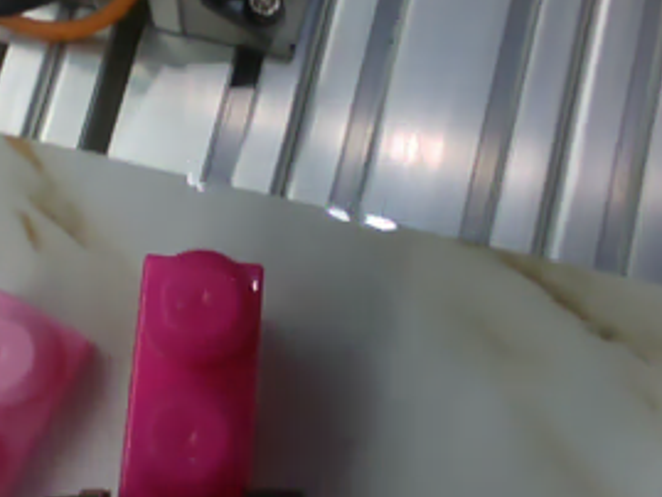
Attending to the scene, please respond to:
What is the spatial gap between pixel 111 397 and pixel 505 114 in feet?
0.484

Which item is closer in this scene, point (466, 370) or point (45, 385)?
point (45, 385)

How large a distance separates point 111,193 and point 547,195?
13.2 centimetres

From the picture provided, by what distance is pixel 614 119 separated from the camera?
0.352 metres

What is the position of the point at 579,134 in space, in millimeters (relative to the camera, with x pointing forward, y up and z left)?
(350, 35, -75)

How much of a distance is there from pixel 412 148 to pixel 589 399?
89 millimetres

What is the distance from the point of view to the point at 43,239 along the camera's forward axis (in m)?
0.328

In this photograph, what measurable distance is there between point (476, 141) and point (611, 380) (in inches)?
3.15

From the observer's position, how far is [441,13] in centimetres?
35.4

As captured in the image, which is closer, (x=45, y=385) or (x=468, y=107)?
(x=45, y=385)

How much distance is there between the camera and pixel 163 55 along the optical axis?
0.343 metres

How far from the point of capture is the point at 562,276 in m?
0.339

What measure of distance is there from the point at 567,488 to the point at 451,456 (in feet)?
0.108

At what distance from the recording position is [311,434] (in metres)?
0.325

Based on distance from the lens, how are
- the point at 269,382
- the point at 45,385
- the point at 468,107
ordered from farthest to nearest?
the point at 468,107 → the point at 269,382 → the point at 45,385

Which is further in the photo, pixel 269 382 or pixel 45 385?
pixel 269 382

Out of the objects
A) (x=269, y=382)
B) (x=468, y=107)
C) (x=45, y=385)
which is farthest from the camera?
(x=468, y=107)

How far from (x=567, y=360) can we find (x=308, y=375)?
0.075 meters

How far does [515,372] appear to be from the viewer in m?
0.333

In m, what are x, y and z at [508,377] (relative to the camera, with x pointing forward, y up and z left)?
(0.333, -0.037, -0.051)

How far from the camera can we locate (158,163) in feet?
1.106

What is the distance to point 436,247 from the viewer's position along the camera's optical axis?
0.337 meters

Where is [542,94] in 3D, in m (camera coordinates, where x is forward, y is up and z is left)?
(0.352, 0.048, -0.065)
